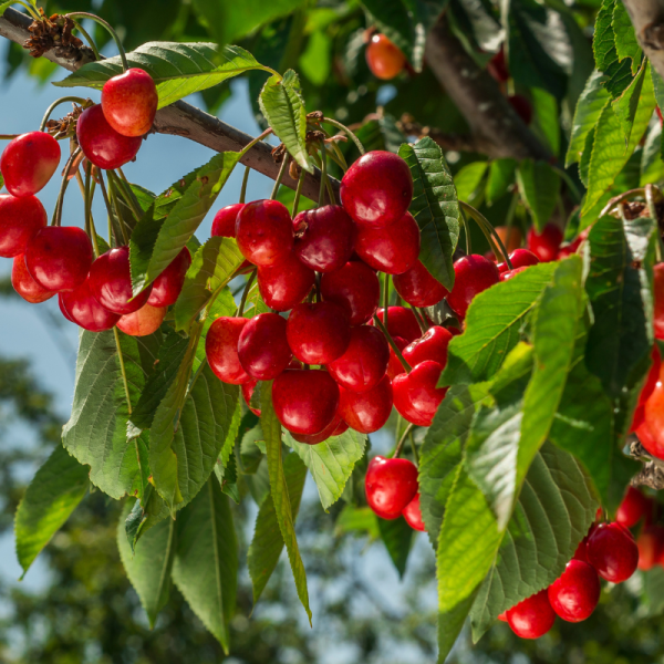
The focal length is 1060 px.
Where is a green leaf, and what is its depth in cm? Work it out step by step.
Pixel: (434, 207)
Edge pixels: (422, 138), (447, 289)
Size in the image = √((447 − 422)² + (289 − 138)²) = 153 px
True size ≈ 5.0 cm
Distance from the camera = focal length × true size / size in the image = 1060 × 5.0 / 153 = 34.6 cm
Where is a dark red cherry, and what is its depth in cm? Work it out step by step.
Pixel: (377, 188)
Edge pixels: (359, 222), (395, 155)
Size in the image = √((395 − 359)² + (222 − 155)²) = 76 px
True size ≈ 2.4 cm
Distance from the camera = focal length × true size / size in the image = 1060 × 2.4 / 76 = 33.5 cm
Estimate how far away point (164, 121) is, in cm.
37.1
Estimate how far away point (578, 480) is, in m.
0.33
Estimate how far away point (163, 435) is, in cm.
34.0
